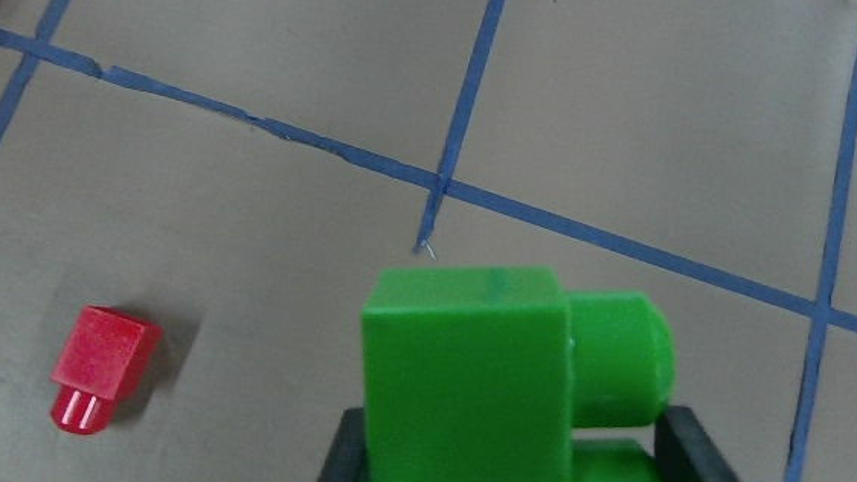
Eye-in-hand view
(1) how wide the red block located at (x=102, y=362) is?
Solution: 3.8 centimetres
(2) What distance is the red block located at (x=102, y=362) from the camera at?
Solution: 34.2 centimetres
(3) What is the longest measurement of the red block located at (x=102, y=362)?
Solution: 6.0 centimetres
